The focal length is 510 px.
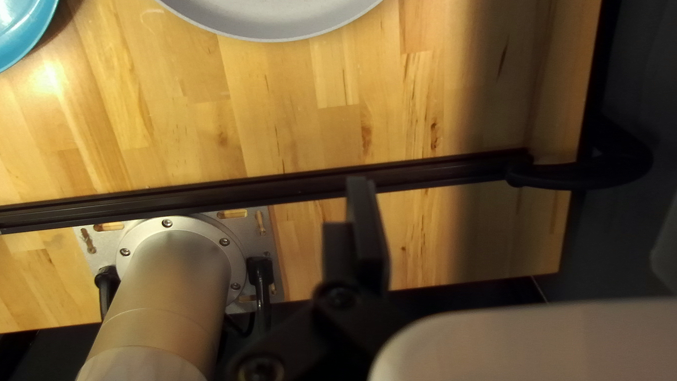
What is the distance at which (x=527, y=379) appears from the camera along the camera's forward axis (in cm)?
6.8

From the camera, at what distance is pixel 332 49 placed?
1.349 ft

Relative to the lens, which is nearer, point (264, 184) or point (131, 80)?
point (131, 80)

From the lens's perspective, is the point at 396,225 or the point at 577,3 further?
the point at 396,225

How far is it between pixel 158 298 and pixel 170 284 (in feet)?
0.06

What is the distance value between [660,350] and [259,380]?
6.1 cm

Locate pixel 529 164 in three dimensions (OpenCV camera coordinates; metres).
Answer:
(0.162, -0.022, 0.449)

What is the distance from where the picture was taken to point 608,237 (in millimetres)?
590

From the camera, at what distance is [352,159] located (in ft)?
1.52

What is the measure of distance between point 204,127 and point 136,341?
0.18 m

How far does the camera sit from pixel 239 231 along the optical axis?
1.605 feet

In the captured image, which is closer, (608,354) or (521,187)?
(608,354)

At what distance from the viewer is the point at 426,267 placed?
533mm

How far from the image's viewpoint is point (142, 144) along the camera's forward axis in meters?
0.44

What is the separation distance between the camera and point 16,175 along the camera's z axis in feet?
1.46

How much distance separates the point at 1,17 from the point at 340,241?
0.38m

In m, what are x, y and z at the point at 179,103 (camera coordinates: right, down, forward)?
(-0.133, -0.073, 0.424)

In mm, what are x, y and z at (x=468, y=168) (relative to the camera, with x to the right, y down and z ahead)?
(115, -19, 465)

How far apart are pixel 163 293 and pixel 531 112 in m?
0.34

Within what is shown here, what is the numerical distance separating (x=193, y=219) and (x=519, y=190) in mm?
307

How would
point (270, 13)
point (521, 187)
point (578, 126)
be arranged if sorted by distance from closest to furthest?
point (270, 13) → point (578, 126) → point (521, 187)

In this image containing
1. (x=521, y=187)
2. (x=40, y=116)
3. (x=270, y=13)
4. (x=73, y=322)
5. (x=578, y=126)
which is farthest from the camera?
(x=73, y=322)

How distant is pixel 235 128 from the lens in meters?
0.44
